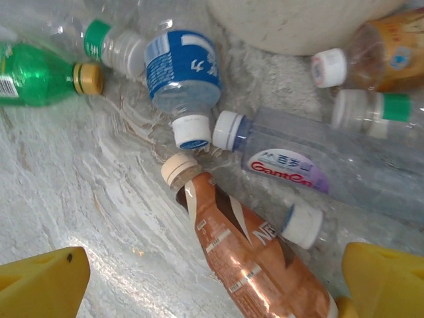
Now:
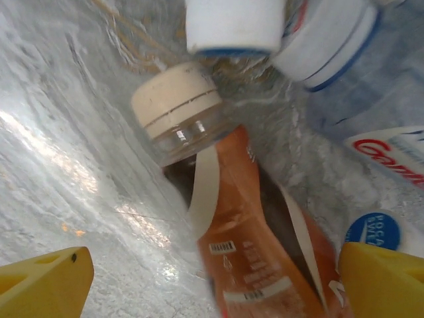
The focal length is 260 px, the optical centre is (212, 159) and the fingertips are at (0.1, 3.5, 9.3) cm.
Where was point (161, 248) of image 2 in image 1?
[185, 258]
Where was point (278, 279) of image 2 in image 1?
[224, 231]
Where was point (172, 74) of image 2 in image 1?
[173, 157]
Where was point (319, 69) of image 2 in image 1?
[227, 139]
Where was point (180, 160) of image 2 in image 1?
[180, 189]
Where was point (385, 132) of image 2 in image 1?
[255, 156]
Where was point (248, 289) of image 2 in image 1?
[213, 240]
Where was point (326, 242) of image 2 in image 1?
[257, 217]
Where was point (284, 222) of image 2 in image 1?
[227, 206]
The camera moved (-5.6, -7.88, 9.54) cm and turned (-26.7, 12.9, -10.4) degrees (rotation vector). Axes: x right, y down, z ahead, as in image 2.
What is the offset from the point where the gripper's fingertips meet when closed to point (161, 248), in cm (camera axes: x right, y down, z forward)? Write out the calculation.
Same point in image 1: (185, 258)
Lens distortion: small
Without the rotation = (185, 258) rotated by (26.7, -12.9, 10.4) degrees = (119, 122)
Shift in y = 122 - 248 = -126 px
Pixels from centre = 122 - 159 = -37 px
Depth = (focal length · move down - pixels from centre · move ahead) / shift = (260 · (-7.88) - (-37) · 9.54) / (-126) = (-2048.8 - (-352.98)) / (-126) = -1695.82 / (-126) = 13.5 cm
Right of the camera = (x - centre x) · depth / focal length = (161 - 212) · 13.5 / 260 = -2.6 cm
Down from the camera = (y - centre y) · depth / focal length = (248 - 159) · 13.5 / 260 = 4.6 cm
From the fingertips = (right, down, depth) - fingertips = (-2.6, 4.6, 13.5) - (0.1, 3.5, 9.3) = (-2.7, 1.1, 4.2) cm
Would the fingertips close on that exact spot? no
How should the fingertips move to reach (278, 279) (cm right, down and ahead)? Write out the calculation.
Same point in image 1: (224, 231)
Lens distortion: small
Without the rotation = (224, 231) rotated by (26.7, -12.9, 10.4) degrees = (162, 103)
Shift in y = 103 - 279 = -176 px
Pixels from centre = 103 - 159 = -56 px
Depth = (focal length · move down - pixels from centre · move ahead) / shift = (260 · (-7.88) - (-56) · 9.54) / (-176) = (-2048.8 - (-534.24)) / (-176) = -1514.56 / (-176) = 8.6 cm
Right of the camera = (x - centre x) · depth / focal length = (278 - 212) · 8.6 / 260 = 2.2 cm
Down from the camera = (y - centre y) · depth / focal length = (279 - 159) · 8.6 / 260 = 4.0 cm
From the fingertips = (right, down, depth) - fingertips = (2.2, 4.0, 8.6) - (0.1, 3.5, 9.3) = (2.1, 0.5, -0.7) cm
Would the fingertips close on that exact spot? maybe
